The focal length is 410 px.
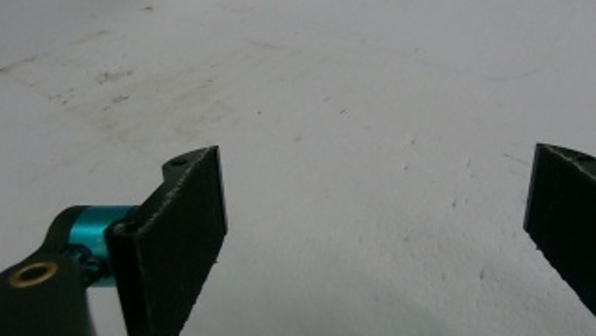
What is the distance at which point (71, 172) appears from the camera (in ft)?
0.64

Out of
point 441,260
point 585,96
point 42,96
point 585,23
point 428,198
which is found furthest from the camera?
point 585,23

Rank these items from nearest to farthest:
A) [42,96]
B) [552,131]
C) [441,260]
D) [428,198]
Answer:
[441,260], [428,198], [552,131], [42,96]

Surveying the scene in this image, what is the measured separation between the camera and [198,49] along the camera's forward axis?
0.28 m

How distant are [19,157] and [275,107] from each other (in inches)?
4.92

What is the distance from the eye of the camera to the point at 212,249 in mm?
94

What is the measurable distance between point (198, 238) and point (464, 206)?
11.5 centimetres

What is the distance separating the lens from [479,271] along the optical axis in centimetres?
13.9

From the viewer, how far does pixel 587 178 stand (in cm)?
7.5

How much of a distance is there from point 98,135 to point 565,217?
0.680 ft

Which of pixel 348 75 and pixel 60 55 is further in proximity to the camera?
pixel 60 55

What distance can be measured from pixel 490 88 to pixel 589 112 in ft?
0.17

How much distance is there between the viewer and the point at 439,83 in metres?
0.23

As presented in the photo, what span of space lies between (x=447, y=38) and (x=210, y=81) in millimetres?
165

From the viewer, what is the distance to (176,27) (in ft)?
1.03

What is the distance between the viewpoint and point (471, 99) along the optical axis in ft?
0.71

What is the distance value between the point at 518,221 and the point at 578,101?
10.4 cm

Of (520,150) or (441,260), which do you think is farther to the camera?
(520,150)

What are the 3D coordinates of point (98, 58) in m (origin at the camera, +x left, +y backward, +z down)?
(0.133, -0.280, -0.074)

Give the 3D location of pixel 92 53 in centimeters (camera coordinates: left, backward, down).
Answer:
(14.0, -28.7, -7.9)

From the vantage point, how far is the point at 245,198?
17.4 centimetres

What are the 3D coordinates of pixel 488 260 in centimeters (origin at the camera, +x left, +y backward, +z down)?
(-6.9, -14.2, 3.3)
